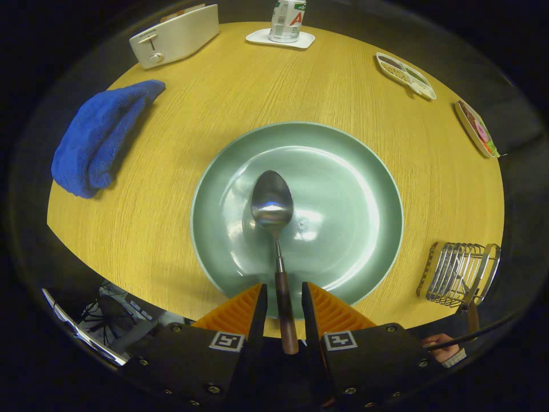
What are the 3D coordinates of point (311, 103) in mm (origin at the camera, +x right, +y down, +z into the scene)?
(45, -152, 198)

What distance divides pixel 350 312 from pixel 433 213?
22.2cm

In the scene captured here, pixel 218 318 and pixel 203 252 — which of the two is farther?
pixel 203 252

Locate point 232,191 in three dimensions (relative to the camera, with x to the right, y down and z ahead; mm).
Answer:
(-39, -15, 166)

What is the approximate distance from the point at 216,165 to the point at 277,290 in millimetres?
132

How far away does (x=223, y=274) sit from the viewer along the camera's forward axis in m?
0.146

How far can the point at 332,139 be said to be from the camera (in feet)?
0.539

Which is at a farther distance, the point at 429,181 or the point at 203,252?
the point at 429,181

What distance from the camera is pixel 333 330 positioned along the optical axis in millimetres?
71

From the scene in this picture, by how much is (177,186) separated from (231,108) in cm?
12.3

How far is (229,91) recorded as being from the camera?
192 millimetres

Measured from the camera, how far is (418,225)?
18.9 cm

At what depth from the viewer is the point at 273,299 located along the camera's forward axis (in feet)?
0.488

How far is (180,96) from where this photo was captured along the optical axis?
0.616 ft

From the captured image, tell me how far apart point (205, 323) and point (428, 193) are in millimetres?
305

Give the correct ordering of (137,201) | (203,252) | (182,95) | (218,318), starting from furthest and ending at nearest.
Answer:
1. (182,95)
2. (137,201)
3. (203,252)
4. (218,318)

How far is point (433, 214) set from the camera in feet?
0.630
